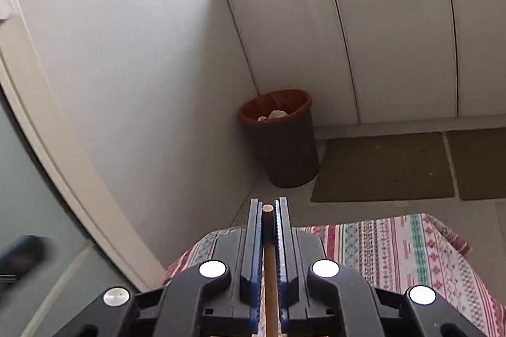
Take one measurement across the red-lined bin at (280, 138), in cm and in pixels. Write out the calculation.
Physical size: about 36.6 cm
Edge pixels: (272, 91), (283, 188)
Size in pixels = sqrt((283 - 272)^2 + (188 - 91)^2) = 98 px
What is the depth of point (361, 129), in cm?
119.6
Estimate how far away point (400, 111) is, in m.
1.089
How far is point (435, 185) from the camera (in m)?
0.894
